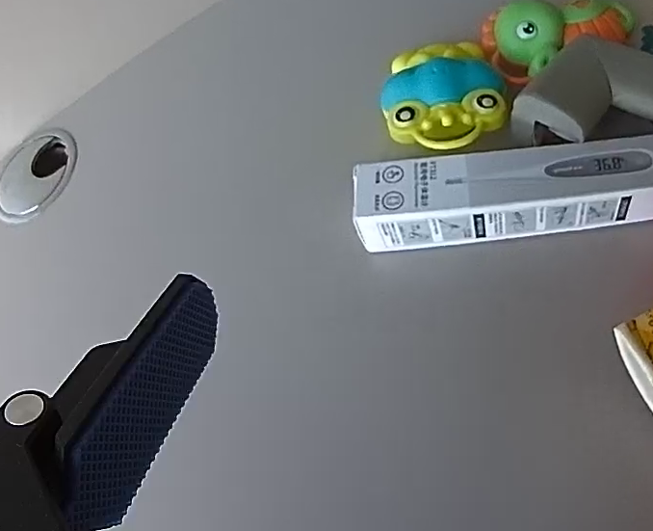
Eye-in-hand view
Operator: Is distance camera to point (335, 193) smaller than 20 centimetres?
A: Yes
B: No
Robot: B
Operator: Find the distance between point (120, 349) and the camera.
A: 16.4 centimetres
B: 5.4 centimetres
C: 28.5 centimetres
D: 9.4 centimetres
Robot: D
Operator: depth from camera for point (106, 39)
A: 23.6 centimetres
B: 46.9 centimetres
C: 66.0 centimetres
D: 33.2 centimetres
Robot: D
Operator: Tell me the distance from the viewpoint to point (395, 295).
A: 23.4 centimetres
B: 11.2 centimetres
Robot: A
Operator: What depth does the camera see point (59, 371) at?
A: 213.8 centimetres
B: 105.6 centimetres
C: 25.8 centimetres
D: 52.1 centimetres
Robot: C
Operator: How far is point (186, 381) from me, looking through this camera?
A: 18.2 centimetres
B: 6.2 centimetres
C: 10.7 centimetres
Robot: C
Operator: Please report the distance between the lens and point (153, 45).
A: 24.0 centimetres
B: 35.3 centimetres
Robot: B
